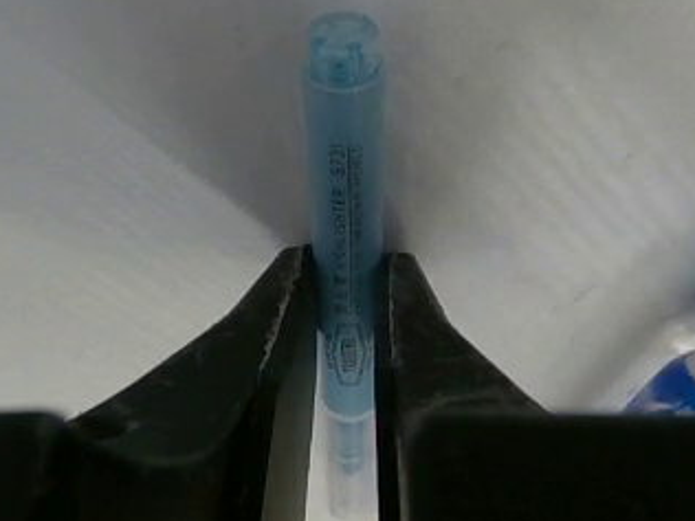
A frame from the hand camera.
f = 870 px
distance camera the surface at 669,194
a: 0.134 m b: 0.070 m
a
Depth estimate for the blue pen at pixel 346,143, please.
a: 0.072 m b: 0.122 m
b
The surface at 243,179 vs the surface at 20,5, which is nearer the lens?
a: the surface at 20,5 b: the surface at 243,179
a
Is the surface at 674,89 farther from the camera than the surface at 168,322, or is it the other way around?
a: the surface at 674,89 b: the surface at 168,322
b
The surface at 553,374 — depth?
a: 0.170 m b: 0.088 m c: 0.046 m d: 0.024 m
a
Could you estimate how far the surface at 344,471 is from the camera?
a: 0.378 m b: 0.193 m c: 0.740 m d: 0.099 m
b
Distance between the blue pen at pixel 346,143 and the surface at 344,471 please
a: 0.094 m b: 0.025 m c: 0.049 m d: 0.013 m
a
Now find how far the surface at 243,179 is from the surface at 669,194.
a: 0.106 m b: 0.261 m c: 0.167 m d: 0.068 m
d
